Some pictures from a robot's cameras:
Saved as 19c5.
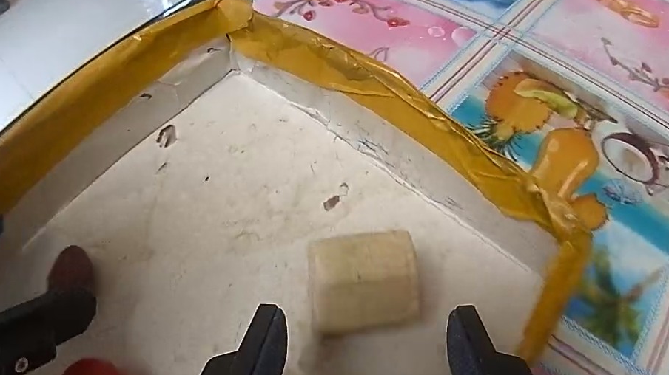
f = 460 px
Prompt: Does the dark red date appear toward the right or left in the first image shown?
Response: Left

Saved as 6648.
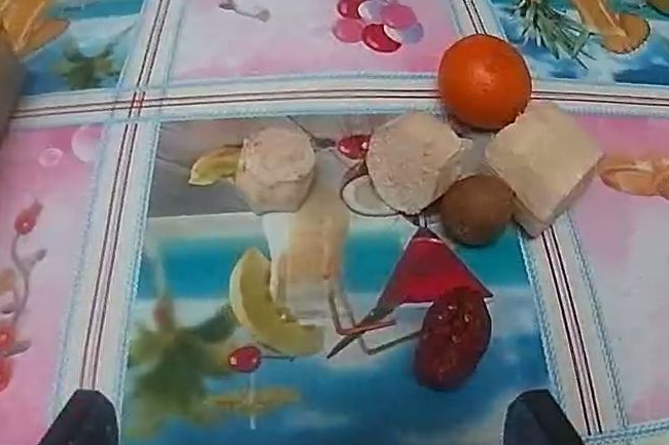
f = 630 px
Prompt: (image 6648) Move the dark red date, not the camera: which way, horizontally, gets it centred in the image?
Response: Left

